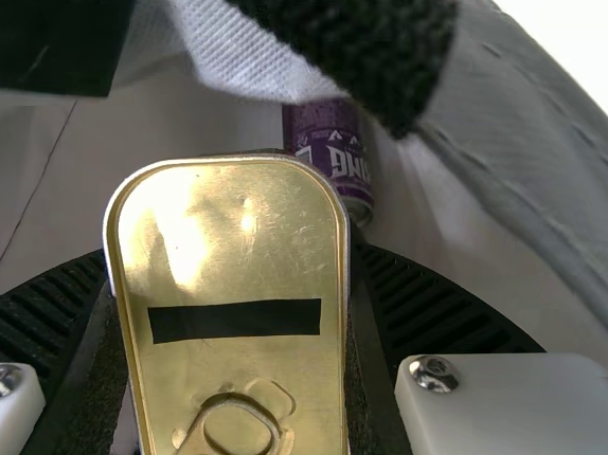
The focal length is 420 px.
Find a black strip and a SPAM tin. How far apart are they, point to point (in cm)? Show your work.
Black strip: at (234, 321), depth ≈ 9.7 cm
SPAM tin: at (232, 256), depth ≈ 9.4 cm
Gap in the image plane ≈ 1.5 cm
Depth gap = 9.7 − 9.4 = 0.3 cm
Straight-line distance = √(gap in the image plane² + depth gap²) = √(1.5² + 0.3²) = 1.5 cm
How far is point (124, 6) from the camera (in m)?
0.076
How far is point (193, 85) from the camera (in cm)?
37.4
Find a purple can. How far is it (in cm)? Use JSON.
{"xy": [331, 156], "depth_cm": 25.3}
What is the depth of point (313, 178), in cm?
9.2
